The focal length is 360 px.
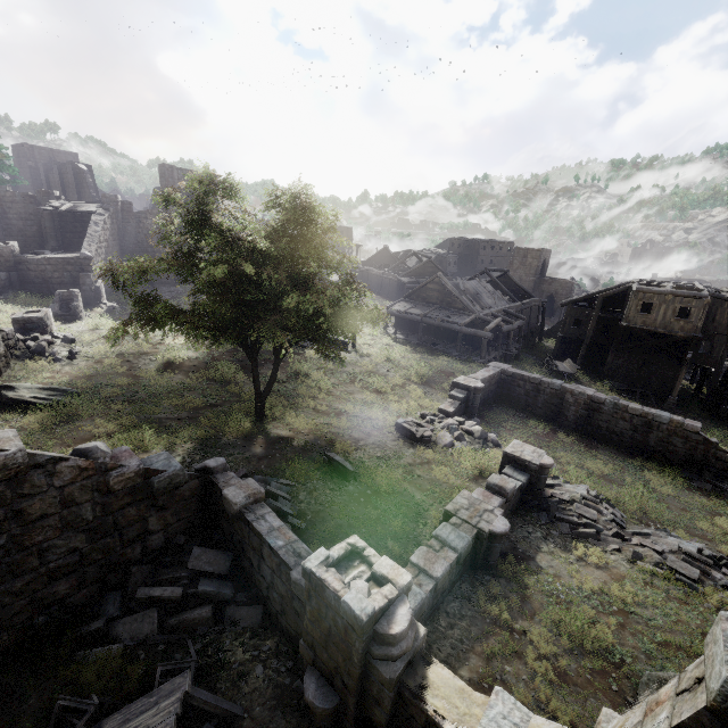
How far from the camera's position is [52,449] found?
11844mm

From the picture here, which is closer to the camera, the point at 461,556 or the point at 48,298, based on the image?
the point at 461,556

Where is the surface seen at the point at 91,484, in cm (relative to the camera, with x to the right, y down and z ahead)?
(-507, 223, 677)

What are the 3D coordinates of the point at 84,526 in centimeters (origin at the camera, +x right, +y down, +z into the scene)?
(-527, 306, 686)

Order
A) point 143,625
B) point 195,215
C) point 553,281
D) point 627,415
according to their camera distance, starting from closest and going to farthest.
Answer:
point 143,625 → point 195,215 → point 627,415 → point 553,281

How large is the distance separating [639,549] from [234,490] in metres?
12.6

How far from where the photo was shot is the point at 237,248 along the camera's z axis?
11125 mm

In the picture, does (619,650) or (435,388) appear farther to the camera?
(435,388)

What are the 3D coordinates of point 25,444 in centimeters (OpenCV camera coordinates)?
(-1103, 261, 1186)

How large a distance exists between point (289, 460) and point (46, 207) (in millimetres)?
33331

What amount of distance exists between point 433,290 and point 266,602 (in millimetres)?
32161

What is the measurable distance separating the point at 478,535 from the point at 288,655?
542 centimetres

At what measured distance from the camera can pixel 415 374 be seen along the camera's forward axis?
971 inches

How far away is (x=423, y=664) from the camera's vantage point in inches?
227

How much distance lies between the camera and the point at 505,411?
2269 cm

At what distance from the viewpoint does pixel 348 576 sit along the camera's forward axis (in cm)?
615

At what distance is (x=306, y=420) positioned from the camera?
55.3 feet

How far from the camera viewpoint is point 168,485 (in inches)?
310

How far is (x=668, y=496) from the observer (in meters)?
16.1

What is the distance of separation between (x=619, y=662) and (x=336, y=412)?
43.8 feet

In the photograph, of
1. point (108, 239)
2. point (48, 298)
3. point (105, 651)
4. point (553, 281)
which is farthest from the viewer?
point (553, 281)

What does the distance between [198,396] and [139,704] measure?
13.3 metres

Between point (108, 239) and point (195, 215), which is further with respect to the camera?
point (108, 239)
